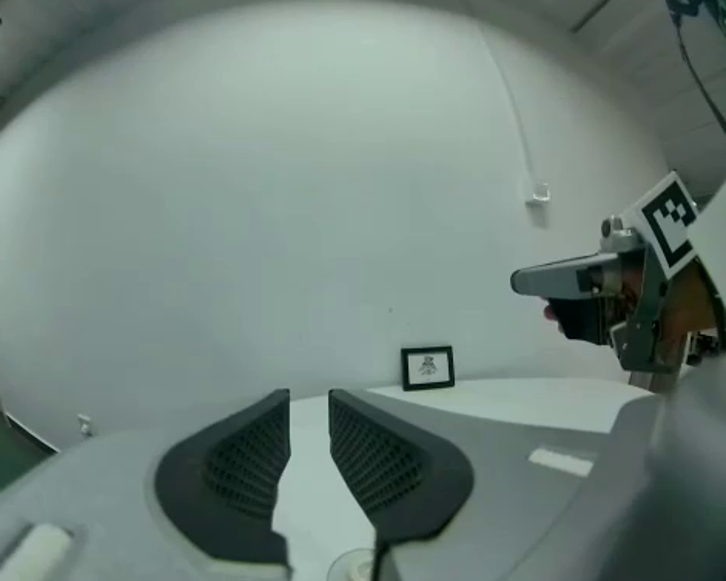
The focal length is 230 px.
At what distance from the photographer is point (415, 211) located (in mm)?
642

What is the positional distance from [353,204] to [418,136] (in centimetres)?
30.4

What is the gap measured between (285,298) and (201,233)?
311 millimetres

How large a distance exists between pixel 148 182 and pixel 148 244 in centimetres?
20.6

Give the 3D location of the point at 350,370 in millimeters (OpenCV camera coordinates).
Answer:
(-30, 225, 638)

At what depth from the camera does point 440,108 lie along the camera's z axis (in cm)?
63.6

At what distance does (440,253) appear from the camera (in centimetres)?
66.2

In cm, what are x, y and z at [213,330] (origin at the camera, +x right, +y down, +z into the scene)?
(-41.6, 12.0, 56.3)

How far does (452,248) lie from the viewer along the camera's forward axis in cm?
66.7

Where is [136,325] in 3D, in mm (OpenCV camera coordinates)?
(-699, 124, 513)

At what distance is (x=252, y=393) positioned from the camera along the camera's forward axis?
592mm

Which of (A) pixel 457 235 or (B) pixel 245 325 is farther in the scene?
(A) pixel 457 235

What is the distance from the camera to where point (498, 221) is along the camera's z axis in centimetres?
69.0

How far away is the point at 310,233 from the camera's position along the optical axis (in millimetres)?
595

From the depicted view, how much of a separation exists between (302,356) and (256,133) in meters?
0.665

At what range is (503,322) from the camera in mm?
710

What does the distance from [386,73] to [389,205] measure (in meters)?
0.473

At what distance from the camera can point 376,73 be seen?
23.32 inches

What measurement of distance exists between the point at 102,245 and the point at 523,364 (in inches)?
58.08

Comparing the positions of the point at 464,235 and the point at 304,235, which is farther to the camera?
the point at 464,235

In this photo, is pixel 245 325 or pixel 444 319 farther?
pixel 444 319
